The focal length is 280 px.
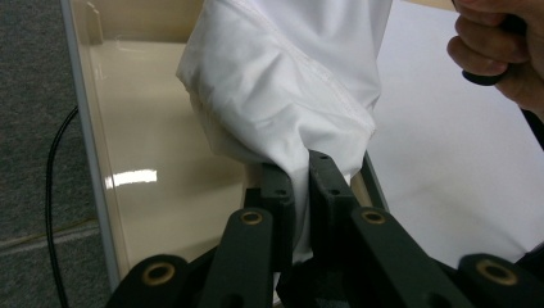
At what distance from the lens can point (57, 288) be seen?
0.714 m

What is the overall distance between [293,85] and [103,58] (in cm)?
21.3

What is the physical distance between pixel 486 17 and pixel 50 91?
1080mm

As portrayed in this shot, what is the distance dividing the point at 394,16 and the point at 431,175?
307mm

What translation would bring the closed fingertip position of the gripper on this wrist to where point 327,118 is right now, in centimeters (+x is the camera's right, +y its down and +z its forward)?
(1.4, -2.3, 0.7)

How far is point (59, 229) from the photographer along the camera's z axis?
2.483 feet

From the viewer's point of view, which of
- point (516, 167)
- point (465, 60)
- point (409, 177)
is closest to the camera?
point (465, 60)

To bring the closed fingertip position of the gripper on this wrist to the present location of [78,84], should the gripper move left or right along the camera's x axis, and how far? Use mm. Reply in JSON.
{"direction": "left", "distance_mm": 112}

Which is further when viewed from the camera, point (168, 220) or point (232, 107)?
point (168, 220)

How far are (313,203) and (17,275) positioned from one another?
92.2 centimetres

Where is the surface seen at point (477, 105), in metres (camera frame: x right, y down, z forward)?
(0.409, -0.096, 0.549)

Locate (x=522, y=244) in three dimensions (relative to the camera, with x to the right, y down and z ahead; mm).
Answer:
(414, 149, 457)

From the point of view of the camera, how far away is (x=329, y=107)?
128mm

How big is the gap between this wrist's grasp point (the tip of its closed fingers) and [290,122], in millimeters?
21

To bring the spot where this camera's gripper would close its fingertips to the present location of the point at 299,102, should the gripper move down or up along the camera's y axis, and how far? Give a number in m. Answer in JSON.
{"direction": "up", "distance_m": 0.029}

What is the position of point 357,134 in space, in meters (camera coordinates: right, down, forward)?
(0.039, -0.009, 0.127)

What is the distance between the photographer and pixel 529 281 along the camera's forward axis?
0.170 feet

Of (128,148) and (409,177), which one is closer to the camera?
(128,148)

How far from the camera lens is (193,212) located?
23.8 centimetres

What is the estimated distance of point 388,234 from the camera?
64 millimetres

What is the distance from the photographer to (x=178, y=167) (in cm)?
24.5

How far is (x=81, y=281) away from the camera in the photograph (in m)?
0.739

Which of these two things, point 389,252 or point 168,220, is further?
point 168,220

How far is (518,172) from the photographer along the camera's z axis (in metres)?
0.534

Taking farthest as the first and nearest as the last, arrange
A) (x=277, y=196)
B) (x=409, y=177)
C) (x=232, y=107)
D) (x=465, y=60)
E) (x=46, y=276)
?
(x=46, y=276), (x=409, y=177), (x=465, y=60), (x=232, y=107), (x=277, y=196)

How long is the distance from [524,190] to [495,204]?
0.116 metres

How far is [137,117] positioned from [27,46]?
95.3cm
